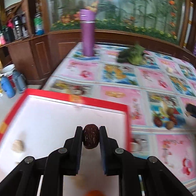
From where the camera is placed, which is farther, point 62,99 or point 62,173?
point 62,99

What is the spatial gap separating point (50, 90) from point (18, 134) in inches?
6.12

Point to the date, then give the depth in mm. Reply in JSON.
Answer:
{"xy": [91, 138], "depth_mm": 108}

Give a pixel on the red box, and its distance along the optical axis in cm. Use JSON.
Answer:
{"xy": [58, 96], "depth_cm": 25.5}

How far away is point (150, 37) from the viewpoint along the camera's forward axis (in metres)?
1.11

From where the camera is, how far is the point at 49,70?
1473 mm

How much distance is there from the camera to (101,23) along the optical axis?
43.82 inches

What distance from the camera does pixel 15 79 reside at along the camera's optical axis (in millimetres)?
1202

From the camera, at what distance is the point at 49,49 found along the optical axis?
1.27 m

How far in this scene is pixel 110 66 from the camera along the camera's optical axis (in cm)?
43.0

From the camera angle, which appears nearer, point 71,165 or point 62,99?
point 71,165

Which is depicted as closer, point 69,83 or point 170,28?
point 69,83

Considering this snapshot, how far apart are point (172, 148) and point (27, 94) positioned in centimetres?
38.4

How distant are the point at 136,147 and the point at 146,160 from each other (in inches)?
6.08

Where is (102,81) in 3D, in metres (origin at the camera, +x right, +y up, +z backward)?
(0.016, 0.053, -0.354)

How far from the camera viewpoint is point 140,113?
0.881 feet

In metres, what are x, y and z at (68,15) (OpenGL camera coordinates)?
(-0.332, 0.993, -1.026)

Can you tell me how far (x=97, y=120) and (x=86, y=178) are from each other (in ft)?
0.41

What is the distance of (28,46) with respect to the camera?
105.7 centimetres

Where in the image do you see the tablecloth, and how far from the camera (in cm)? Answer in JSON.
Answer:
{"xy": [174, 145], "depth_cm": 20.0}
